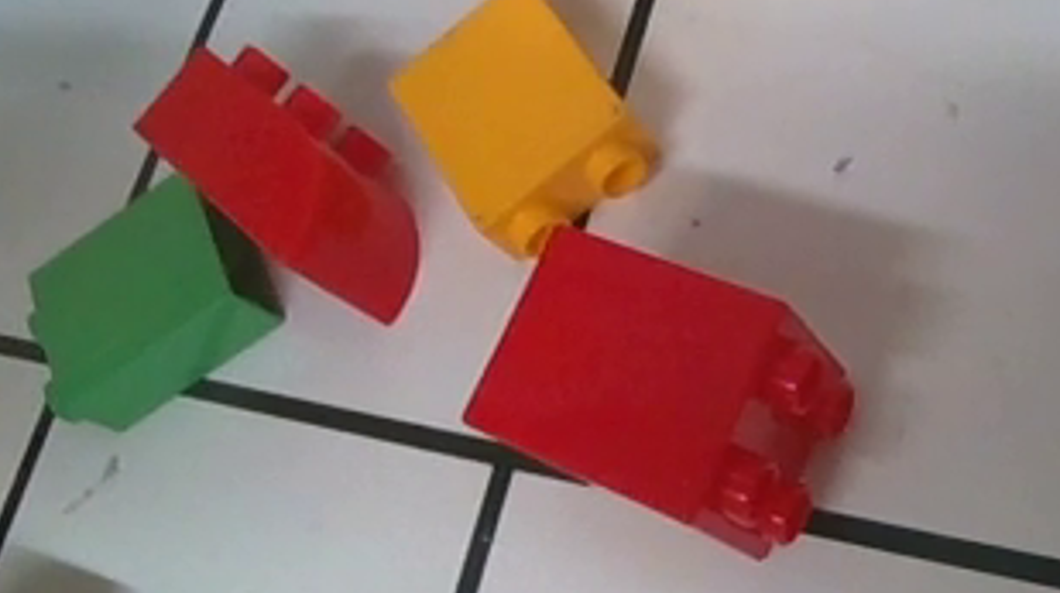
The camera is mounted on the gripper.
- With left and right reversed by mistake, which of the red lego located at (646, 375) or the green lego located at (159, 296) would be picked as 'the one on the left'?
- The red lego.
- Which side edge of the image is the yellow lego located at (533, 135) not nearer to than the green lego located at (159, 296), left or right?
- Left.
